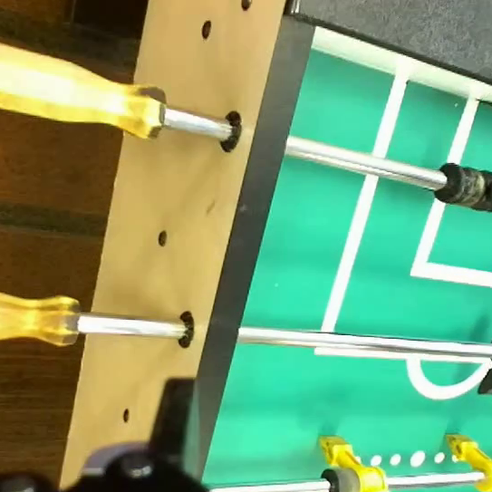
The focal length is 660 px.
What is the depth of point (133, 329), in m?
0.484
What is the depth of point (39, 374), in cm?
142.0
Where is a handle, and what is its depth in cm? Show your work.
Location: (15, 80)
Edges: (50, 119), (65, 62)
Apparent size = √((65 − 50)² + (119 − 62)²) = 59 px
Real size ≈ 3.4 cm
Depth = focal length × real size ÷ apparent size = 660 × 3.4 ÷ 59 = 38.0 cm
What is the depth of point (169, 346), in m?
0.535
